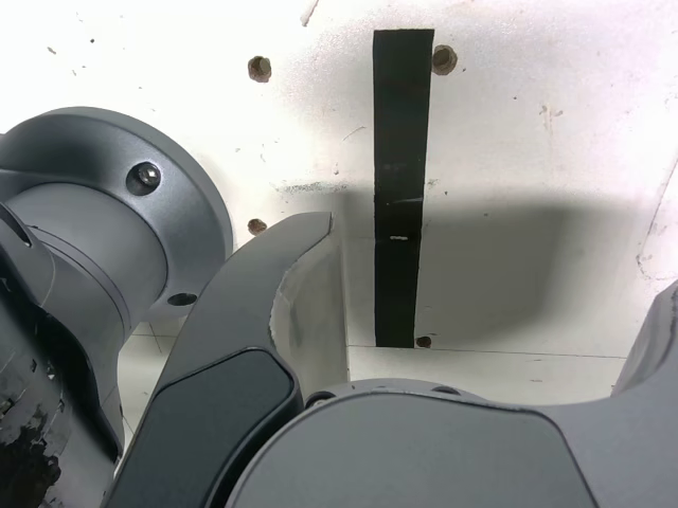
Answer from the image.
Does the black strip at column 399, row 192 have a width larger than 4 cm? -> no
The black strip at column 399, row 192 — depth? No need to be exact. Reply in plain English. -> Measured from the camera, the black strip at column 399, row 192 is 17 cm away.
